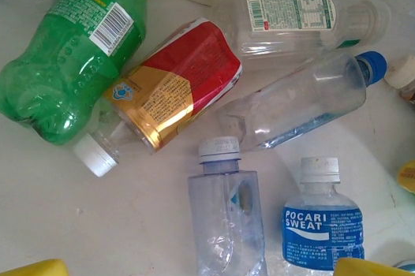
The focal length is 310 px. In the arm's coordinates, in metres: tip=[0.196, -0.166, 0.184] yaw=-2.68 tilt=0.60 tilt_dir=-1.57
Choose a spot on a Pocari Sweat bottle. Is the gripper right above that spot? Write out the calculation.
Pocari Sweat bottle: pixel (324, 243)
Where the gripper would land: (139, 219)
Offset right in the image: about 0.132 m
Offset up in the image: about -0.018 m
Image right, in the arm's axes = (cos(yaw), sin(yaw)) = (cos(-2.68), sin(-2.68)) = (-0.895, -0.445)
Image up, in the arm's axes = (-sin(yaw), cos(yaw)) = (0.445, -0.895)
Move = offset right * image right + offset up * image up = 0.132 * (-0.895, -0.445) + (-0.018) * (0.445, -0.895) = (-0.126, -0.043) m
Goal = tip + move = (0.196, -0.166) + (-0.126, -0.043) = (0.070, -0.209) m
Distance to move = sqrt((-0.126)^2 + (-0.043)^2) = 0.133 m
Lined up (within 0.02 m)? 0.133 >= 0.02, so no
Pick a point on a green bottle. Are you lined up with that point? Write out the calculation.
Green bottle: pixel (68, 57)
Where the gripper would land: (139, 219)
Offset right in the image: about -0.052 m
Offset up in the image: about 0.107 m
Image right, in the arm's axes = (cos(yaw), sin(yaw)) = (cos(-2.68), sin(-2.68)) = (-0.895, -0.445)
Image up, in the arm's axes = (-sin(yaw), cos(yaw)) = (0.445, -0.895)
Move = offset right * image right + offset up * image up = -0.052 * (-0.895, -0.445) + 0.107 * (0.445, -0.895) = (0.094, -0.073) m
Goal = tip + move = (0.196, -0.166) + (0.094, -0.073) = (0.290, -0.239) m
Distance to move = sqrt(0.094^2 + (-0.073)^2) = 0.119 m
Lined up (within 0.02 m)? 0.119 >= 0.02, so no
